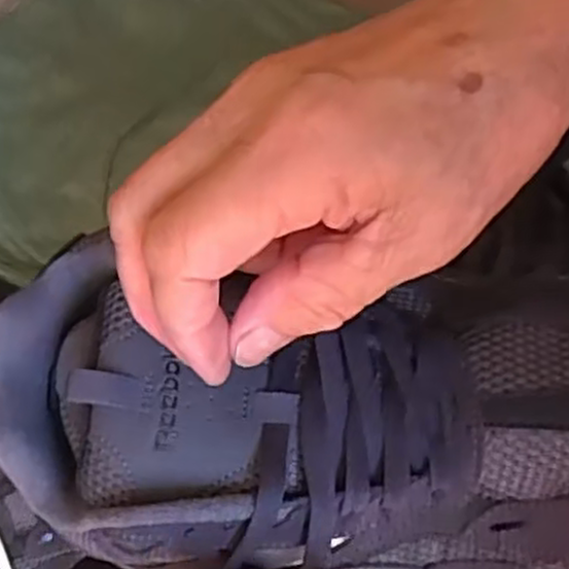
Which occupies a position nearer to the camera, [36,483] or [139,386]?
[139,386]

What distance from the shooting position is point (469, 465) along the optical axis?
0.859 feet

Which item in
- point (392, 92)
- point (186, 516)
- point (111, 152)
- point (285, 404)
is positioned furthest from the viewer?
point (111, 152)

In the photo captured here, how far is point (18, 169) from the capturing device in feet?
2.94

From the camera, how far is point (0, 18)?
98.5 centimetres

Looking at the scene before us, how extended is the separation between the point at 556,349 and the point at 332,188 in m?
0.12

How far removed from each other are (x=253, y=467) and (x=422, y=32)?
0.13 meters

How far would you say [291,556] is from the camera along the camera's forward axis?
0.26 meters

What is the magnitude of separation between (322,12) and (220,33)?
0.15 metres

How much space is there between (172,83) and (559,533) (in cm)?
79.9

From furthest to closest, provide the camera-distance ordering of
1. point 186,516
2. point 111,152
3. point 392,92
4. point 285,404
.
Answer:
point 111,152 → point 285,404 → point 186,516 → point 392,92

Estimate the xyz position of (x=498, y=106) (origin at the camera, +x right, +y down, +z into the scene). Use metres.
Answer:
(0.051, -0.043, 0.207)

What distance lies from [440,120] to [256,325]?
70mm

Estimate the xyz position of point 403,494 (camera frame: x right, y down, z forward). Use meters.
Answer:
(0.037, 0.066, 0.256)

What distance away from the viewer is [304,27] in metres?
1.07

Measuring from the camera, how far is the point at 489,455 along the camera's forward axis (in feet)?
0.86

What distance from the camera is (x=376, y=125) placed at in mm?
193

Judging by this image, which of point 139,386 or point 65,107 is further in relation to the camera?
point 65,107

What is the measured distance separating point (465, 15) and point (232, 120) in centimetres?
6.4

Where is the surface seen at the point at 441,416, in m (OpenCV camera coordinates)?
(0.050, 0.043, 0.264)

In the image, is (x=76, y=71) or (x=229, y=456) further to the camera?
(x=76, y=71)

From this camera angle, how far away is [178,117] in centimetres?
95.5

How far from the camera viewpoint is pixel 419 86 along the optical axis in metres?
0.20
